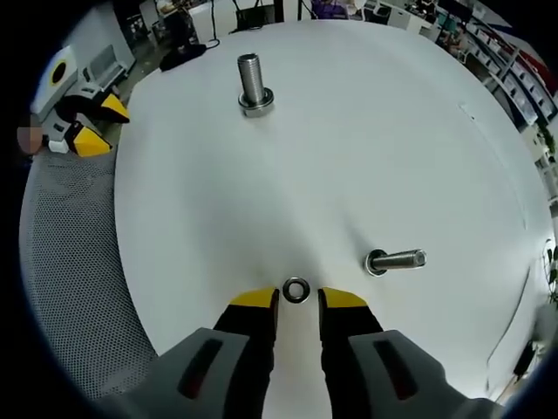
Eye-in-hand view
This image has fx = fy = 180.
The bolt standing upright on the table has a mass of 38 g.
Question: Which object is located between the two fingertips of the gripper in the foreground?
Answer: A small metal ring is located between the two fingertips.

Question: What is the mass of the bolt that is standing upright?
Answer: The upright bolt has a mass of 38 g.

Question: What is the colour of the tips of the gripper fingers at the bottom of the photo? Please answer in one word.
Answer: Yellow

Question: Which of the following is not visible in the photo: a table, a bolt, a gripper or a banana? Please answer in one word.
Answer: Banana

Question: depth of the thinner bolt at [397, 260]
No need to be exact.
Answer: approx. 0.09 metres

